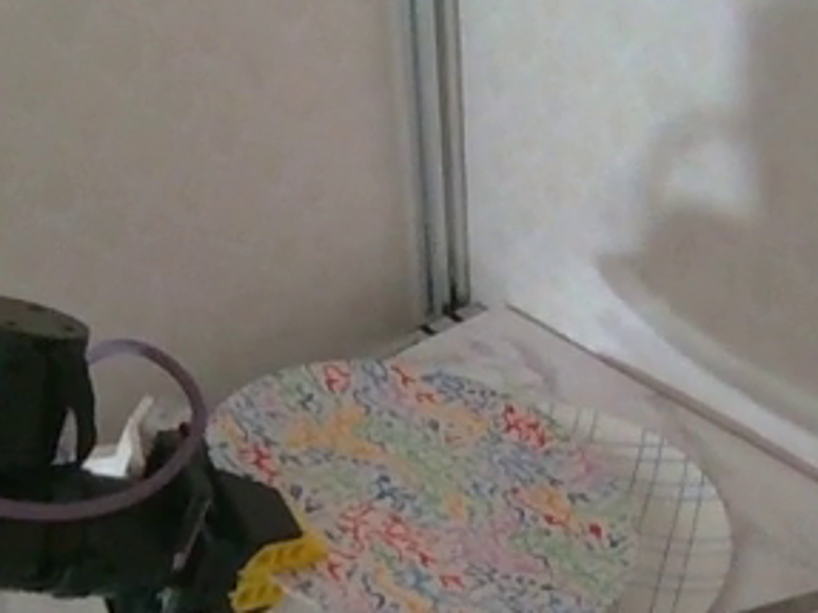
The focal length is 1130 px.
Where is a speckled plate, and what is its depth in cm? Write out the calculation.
Position in the image: (480, 531)
Edge pixels: (220, 405), (612, 601)
Span in pixels = sqrt((612 - 220)^2 + (601 - 405)^2) = 438 px
Real span ≈ 25.1 cm
Depth = focal length * real span / span in pixels = 1130 * 25.1 / 438 = 64.8 cm
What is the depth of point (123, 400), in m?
0.846
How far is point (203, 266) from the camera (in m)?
0.844
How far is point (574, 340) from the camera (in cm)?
88.5
